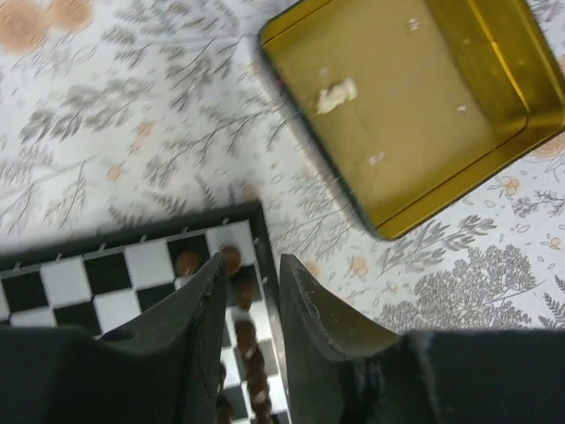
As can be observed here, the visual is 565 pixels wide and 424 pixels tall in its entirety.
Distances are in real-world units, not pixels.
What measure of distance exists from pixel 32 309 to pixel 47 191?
0.091 metres

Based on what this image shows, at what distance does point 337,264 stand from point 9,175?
0.878 feet

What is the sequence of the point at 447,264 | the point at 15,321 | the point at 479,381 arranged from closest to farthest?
1. the point at 479,381
2. the point at 15,321
3. the point at 447,264

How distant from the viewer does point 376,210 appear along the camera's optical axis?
1.077ft

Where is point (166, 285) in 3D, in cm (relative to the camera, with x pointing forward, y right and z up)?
(30.0, -8.9, -5.6)

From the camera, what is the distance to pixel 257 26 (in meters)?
0.305

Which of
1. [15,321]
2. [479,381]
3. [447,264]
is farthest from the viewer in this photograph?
[447,264]

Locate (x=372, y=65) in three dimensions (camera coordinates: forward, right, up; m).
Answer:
(0.317, 0.069, 0.114)

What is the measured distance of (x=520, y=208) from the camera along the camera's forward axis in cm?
35.0

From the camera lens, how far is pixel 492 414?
3.1 cm

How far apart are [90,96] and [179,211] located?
110mm

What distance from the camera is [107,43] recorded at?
291mm

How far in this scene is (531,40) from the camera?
0.283m

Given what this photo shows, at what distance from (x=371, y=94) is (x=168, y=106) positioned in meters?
0.158

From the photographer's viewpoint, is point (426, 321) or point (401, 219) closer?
point (401, 219)

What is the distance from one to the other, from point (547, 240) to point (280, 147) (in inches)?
9.64

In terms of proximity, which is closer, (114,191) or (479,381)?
(479,381)

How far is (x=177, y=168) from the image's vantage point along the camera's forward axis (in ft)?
1.010

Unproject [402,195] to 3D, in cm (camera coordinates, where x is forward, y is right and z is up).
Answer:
(33.0, 9.6, 1.3)

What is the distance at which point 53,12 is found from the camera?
11.15 inches

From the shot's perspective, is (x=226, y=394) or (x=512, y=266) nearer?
(x=226, y=394)

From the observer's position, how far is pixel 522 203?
350 mm

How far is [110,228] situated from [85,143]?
67 millimetres
